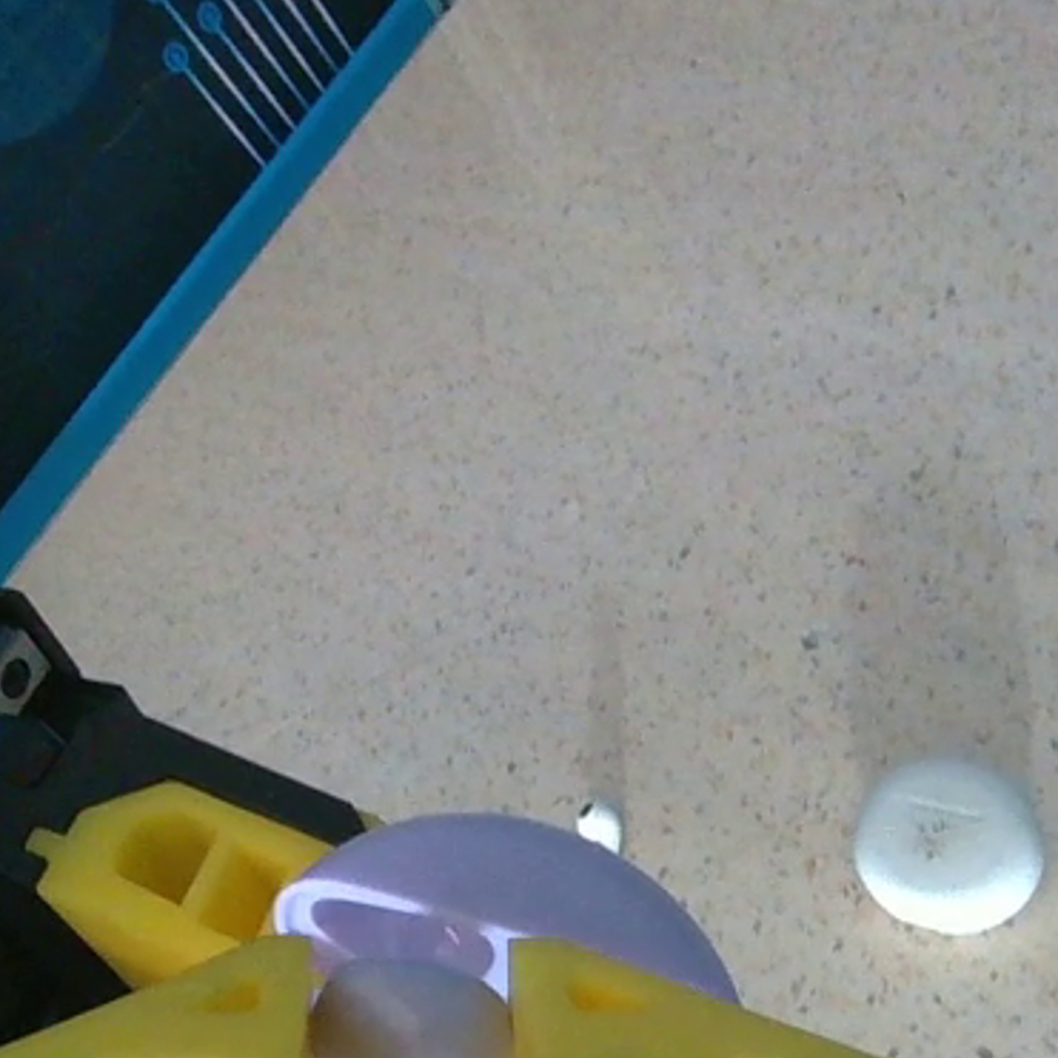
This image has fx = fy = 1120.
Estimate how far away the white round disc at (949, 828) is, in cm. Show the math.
Physical size ≈ 4.8 cm
Opposite edges: (949, 759), (949, 933)
Size in pixels = 933 − 759 = 174 px
Depth = focal length × physical size ÷ size in pixels = 1120 × 4.8 ÷ 174 = 30.9 cm
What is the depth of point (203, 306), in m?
0.746
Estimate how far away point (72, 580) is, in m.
0.640
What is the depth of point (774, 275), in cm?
47.7
